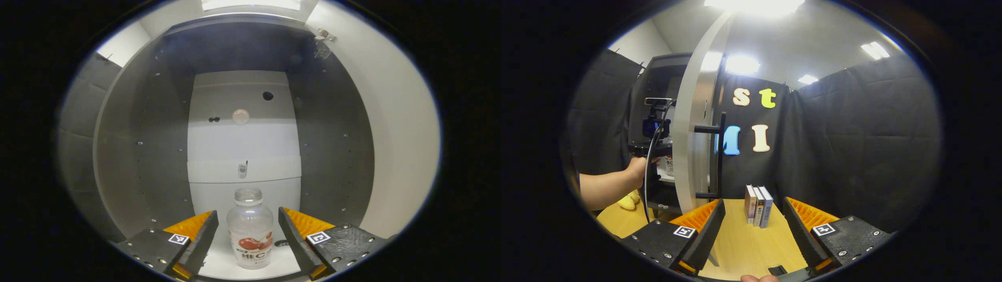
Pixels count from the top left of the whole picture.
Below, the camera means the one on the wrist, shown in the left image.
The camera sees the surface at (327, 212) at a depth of 23.7 centimetres.
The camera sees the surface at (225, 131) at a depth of 43.7 centimetres.
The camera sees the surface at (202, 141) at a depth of 42.3 centimetres.
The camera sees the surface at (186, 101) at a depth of 40.6 centimetres.
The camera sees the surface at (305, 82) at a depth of 34.3 centimetres.
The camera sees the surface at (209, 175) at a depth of 40.5 centimetres.
